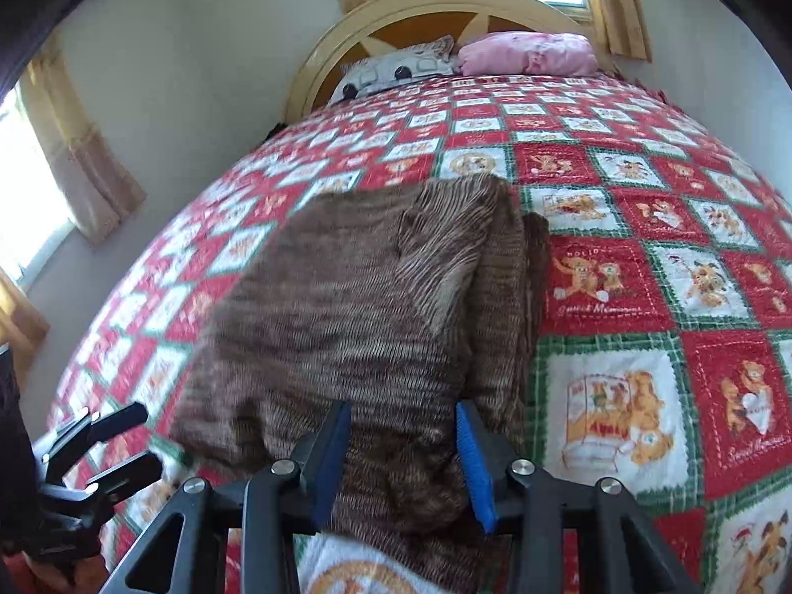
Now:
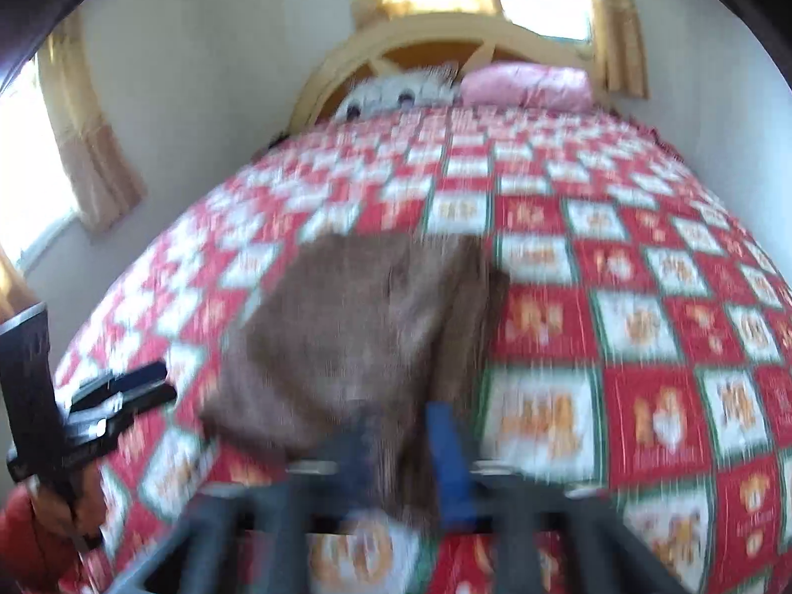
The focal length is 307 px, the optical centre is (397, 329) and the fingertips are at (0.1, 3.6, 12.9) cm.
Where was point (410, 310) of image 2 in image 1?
[429, 262]
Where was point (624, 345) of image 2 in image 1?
[695, 304]
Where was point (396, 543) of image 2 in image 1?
out of view
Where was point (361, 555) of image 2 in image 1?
out of view
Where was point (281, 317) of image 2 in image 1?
[261, 300]
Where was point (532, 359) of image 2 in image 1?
[595, 328]
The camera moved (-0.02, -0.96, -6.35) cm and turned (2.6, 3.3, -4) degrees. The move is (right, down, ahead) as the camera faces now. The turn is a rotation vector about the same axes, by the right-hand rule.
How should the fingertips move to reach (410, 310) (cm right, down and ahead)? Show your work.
In image 1: (429, 262)
Lens distortion: small
With the camera's turn undone = (429, 262) rotated by (-2.6, -3.3, 4) degrees = (415, 278)
Disparity in y = 278 − 310 = -32 px
Pixels from centre = 278 − 329 = -51 px
Depth = (focal length × move down − pixels from centre × move ahead) / disparity = (307 × (-0.96) − (-51) × (-6.35)) / (-32) = (-294.72 − 323.85) / (-32) = -618.57 / (-32) = 19.3 cm
Right of the camera = (x − centre x) × depth / focal length = (410 − 397) × 19.3 / 307 = 0.8 cm
Down from the camera = (y − centre y) × depth / focal length = (310 − 329) × 19.3 / 307 = -1.2 cm
From the fingertips = (right, down, depth) − fingertips = (0.8, -1.2, 19.3) − (0.1, 3.6, 12.9) = (0.7, -4.8, 6.4) cm
Between the fingers? no
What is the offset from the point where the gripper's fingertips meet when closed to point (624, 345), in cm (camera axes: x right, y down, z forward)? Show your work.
In image 1: (695, 304)
Lens distortion: too large to triangulate
Depth by eye ≈ 20.0 cm
Right of the camera ≈ 18.5 cm
Down from the camera ≈ 1.3 cm
From the fingertips = (right, down, depth) − fingertips = (18.5, 1.3, 20.0) − (0.1, 3.6, 12.9) = (18.4, -2.3, 7.1) cm
Between the fingers? no
